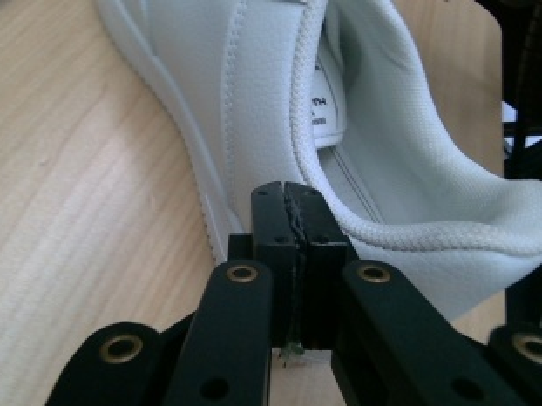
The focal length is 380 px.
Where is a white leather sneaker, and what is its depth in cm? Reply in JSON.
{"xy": [284, 79], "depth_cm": 14.0}
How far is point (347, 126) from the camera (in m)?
0.188
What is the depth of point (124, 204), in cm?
16.6
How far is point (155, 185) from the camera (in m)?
0.175
